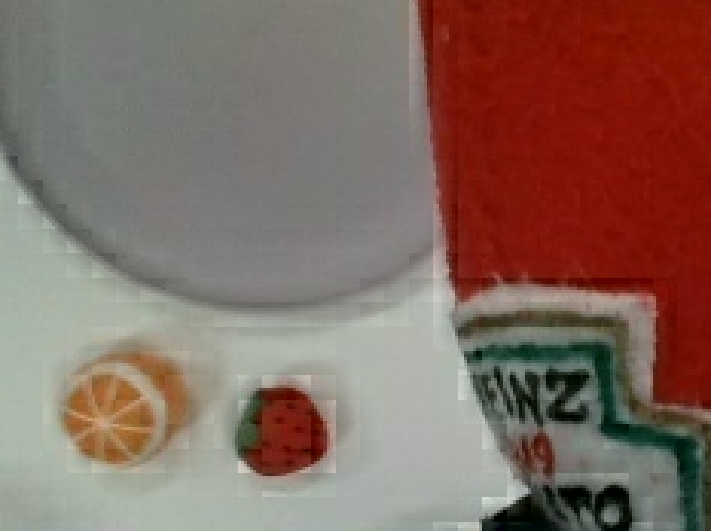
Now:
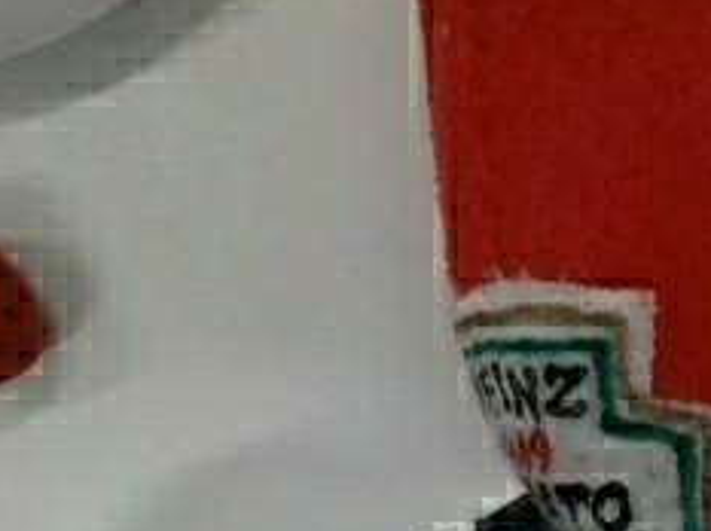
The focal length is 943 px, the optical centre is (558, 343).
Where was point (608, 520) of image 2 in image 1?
moved
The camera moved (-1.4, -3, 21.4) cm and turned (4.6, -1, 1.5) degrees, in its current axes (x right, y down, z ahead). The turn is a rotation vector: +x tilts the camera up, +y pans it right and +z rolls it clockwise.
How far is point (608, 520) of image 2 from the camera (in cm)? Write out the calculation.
In image 1: it moved, so can't triangulate
Depth by eye ≈ 12.7 cm
